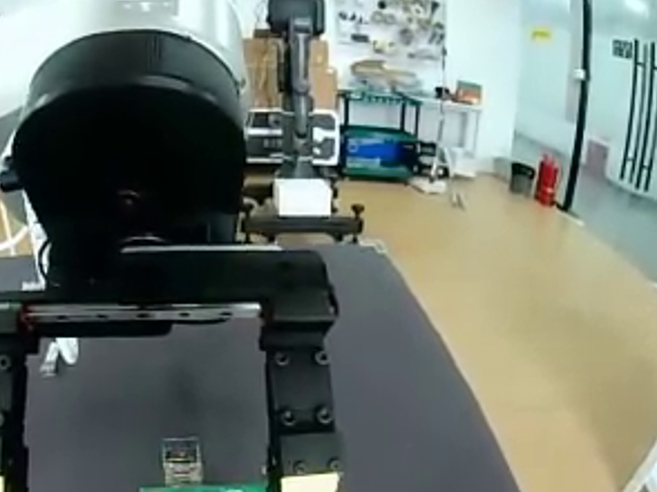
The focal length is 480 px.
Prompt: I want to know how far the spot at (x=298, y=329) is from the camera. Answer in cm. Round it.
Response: 16 cm

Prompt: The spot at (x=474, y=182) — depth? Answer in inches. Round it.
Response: 167 in

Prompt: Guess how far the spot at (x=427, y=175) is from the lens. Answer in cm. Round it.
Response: 389 cm

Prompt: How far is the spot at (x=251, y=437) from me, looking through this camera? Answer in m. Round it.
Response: 0.37 m

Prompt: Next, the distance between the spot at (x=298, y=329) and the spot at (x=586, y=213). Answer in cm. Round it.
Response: 437 cm

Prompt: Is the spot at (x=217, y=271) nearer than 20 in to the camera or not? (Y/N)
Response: Y

